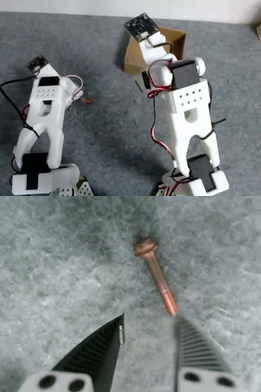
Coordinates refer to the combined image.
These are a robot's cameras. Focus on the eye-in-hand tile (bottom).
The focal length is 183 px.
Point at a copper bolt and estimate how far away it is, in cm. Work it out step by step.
Location: (156, 273)
Edges: (140, 241), (176, 302)
Apparent size = √((176 - 140)² + (302 - 241)²) = 71 px
Physical size ≈ 6.4 cm
Depth = focal length · physical size / apparent size = 183 · 6.4 / 71 = 16.5 cm
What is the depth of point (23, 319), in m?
0.160
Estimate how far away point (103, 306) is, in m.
0.165
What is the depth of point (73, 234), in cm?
14.8
